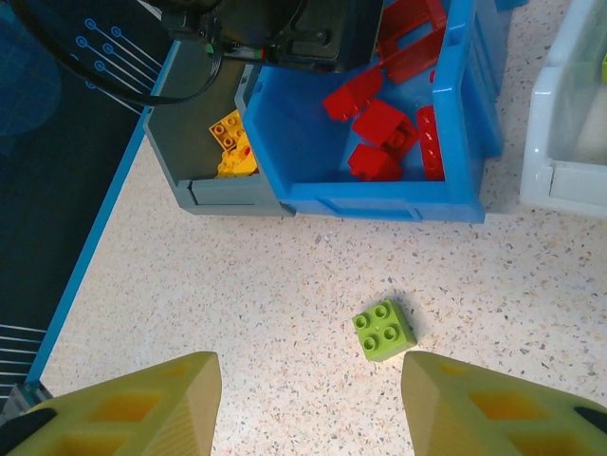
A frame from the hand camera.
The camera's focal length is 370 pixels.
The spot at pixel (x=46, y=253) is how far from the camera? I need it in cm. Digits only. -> 62.0
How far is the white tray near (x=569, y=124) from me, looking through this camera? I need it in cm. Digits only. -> 21.2
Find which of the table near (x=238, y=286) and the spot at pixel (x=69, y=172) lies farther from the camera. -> spot at pixel (x=69, y=172)
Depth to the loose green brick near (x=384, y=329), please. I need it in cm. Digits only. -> 24.5
